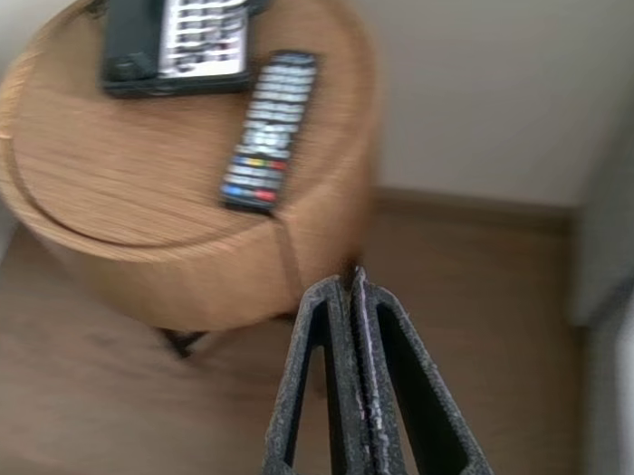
(1) Estimate how far from the lens the phone @ x=175, y=34 is. [mm] Leave out the unit.
Solution: 564
(2) Find the true width of the black remote control @ x=251, y=184. [mm] Leave out the unit.
Solution: 50
(3) Depth estimate for the black remote control @ x=251, y=184, please. [mm] Leave out the unit.
Solution: 512
(4) For the log: distance between the phone @ x=175, y=34 and the black remote control @ x=251, y=184 in mm? Leave out the unit.
Solution: 185
